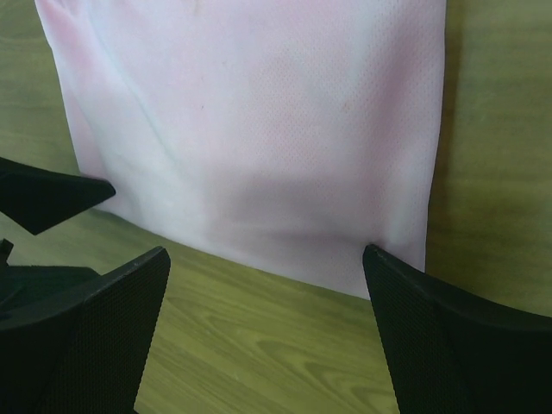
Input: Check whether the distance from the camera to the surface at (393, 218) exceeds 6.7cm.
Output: Yes
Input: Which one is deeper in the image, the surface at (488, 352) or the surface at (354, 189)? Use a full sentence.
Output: Given the surface at (354, 189) and the surface at (488, 352), the farther one from the lens is the surface at (354, 189).
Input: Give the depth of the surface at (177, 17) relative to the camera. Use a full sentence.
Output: From where the picture was taken, the surface at (177, 17) is about 16.8cm away.
